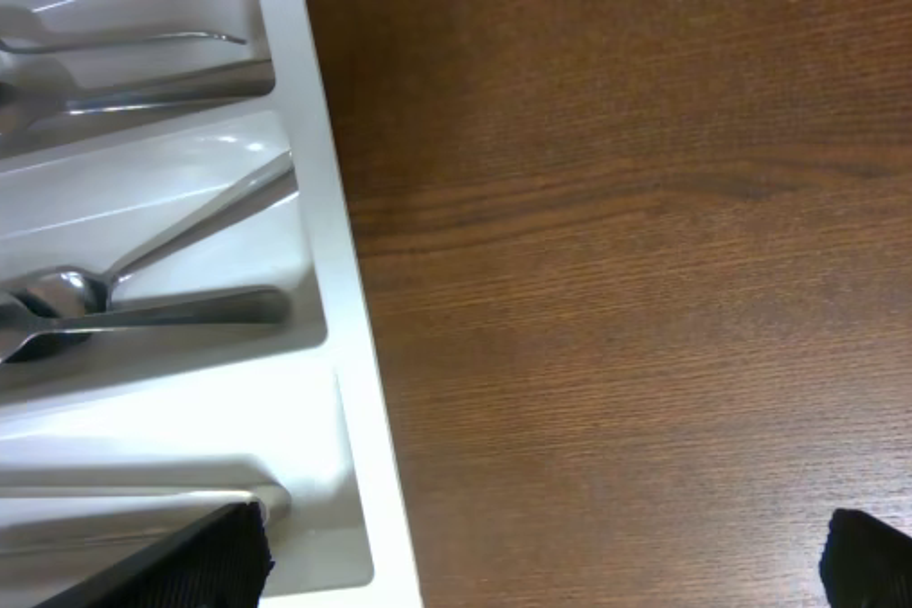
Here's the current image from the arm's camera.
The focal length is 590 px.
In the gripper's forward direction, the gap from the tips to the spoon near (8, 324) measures 19.6 centimetres.
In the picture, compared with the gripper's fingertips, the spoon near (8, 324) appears higher.
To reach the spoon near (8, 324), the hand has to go left.
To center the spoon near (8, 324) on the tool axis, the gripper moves 27.5 centimetres left and 5.4 centimetres down.
